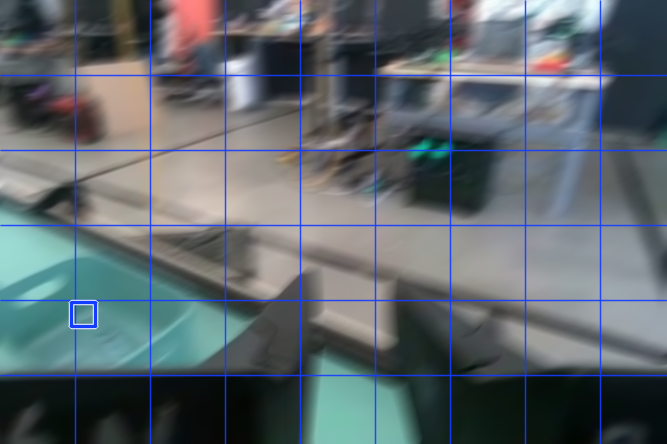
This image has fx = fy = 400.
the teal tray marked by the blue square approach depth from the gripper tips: 22.2 centimetres
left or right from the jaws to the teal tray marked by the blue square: Left
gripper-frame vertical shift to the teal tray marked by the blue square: 15.4 centimetres down
